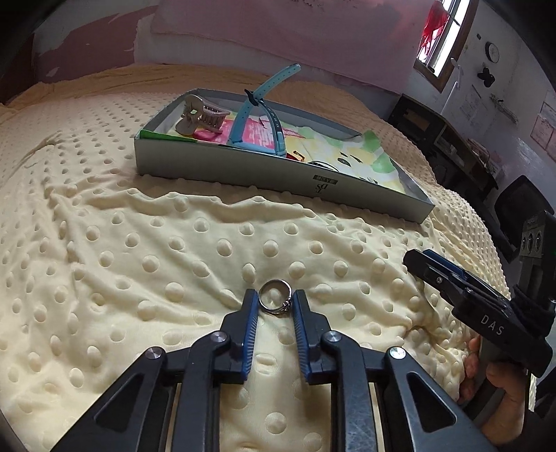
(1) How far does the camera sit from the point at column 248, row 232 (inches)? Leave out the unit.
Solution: 5.4
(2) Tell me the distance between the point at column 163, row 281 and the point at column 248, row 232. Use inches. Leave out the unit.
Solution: 2.4
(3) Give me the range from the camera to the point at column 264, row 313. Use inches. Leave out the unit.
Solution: 4.3
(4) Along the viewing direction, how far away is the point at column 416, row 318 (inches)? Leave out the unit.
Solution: 4.9
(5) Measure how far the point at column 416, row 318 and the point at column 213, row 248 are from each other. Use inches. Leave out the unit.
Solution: 5.9
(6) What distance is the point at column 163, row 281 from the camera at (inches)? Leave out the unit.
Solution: 4.0
